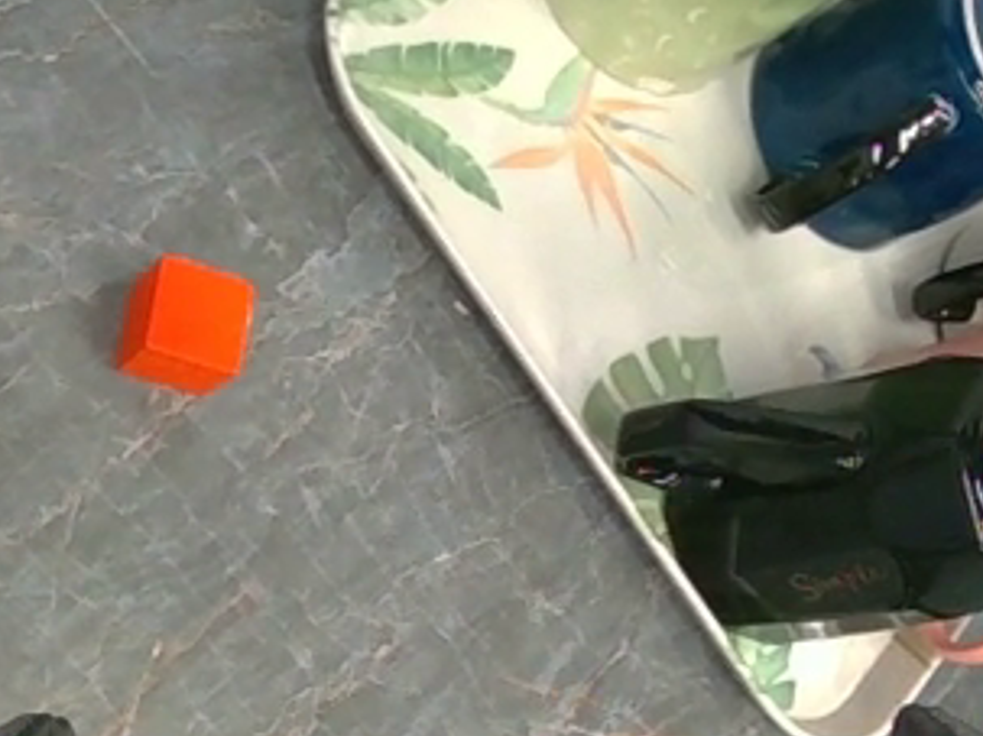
Moving sideways, through which edge could the shiny dark blue mug leave the frame only after the longer trip: right or left? Answer: left
Someone behind the camera is looking at the orange cube at column 193, row 299. Which way should they turn their head to see the shiny dark blue mug, left or right? Answer: right
